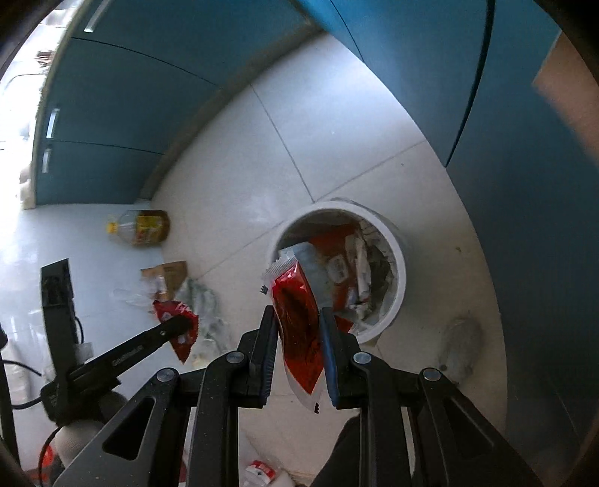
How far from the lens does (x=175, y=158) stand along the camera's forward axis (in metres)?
0.936

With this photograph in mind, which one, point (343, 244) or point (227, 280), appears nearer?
point (343, 244)

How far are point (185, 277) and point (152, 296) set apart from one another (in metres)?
0.185

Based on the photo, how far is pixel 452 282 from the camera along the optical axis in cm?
46.8

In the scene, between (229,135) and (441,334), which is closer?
(441,334)

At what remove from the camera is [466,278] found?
0.448 metres

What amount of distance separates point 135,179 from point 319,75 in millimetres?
948

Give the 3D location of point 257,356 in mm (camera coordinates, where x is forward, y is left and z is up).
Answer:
(76, 14, -38)

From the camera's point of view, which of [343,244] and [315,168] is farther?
[315,168]

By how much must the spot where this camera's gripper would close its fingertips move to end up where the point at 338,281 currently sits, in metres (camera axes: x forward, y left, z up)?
(0.316, -0.081, -0.023)

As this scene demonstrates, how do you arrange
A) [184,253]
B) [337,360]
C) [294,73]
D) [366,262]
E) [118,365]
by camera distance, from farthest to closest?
[184,253], [294,73], [366,262], [118,365], [337,360]

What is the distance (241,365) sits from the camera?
0.230 feet

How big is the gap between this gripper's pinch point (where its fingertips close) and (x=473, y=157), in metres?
0.281

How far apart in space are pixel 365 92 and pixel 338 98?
0.086 meters

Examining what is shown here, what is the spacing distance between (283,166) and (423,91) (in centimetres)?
49.9

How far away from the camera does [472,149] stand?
19.6cm

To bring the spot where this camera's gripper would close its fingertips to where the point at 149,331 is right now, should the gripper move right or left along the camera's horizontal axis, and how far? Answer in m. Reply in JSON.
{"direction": "left", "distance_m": 0.147}

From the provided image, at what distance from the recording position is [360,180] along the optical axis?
1.853 feet

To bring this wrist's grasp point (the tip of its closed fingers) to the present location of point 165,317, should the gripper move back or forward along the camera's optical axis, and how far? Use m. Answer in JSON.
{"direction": "forward", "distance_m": 0.081}

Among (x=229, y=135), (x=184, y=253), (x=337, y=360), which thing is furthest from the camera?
(x=184, y=253)

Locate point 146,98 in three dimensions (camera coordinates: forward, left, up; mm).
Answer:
(525, 516, 526)

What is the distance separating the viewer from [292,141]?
650 mm

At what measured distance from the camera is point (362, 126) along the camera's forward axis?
1.768 ft

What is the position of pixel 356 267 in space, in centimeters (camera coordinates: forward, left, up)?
(46.1, -12.1, -3.2)

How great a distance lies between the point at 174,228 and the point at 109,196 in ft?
1.384

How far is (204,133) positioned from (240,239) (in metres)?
0.525

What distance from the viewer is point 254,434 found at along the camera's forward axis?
91.5 centimetres
